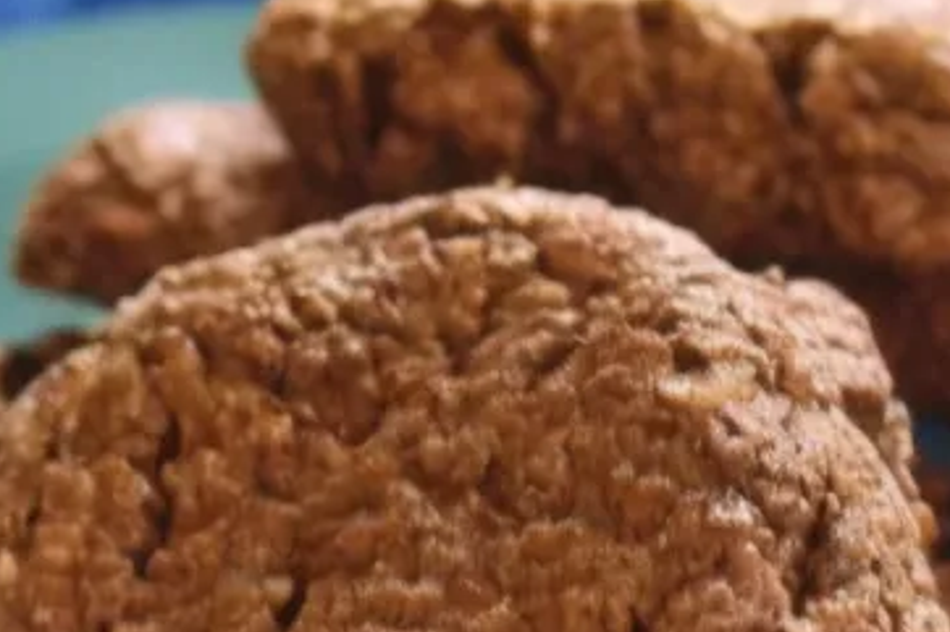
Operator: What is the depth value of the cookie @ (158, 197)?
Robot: It's roughly 268 mm from the lens.
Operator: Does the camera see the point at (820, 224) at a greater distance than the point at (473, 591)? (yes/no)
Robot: yes
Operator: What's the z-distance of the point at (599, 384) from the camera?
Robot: Estimated at 216 mm.
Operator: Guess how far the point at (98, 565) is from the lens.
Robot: Looks like 223 mm.
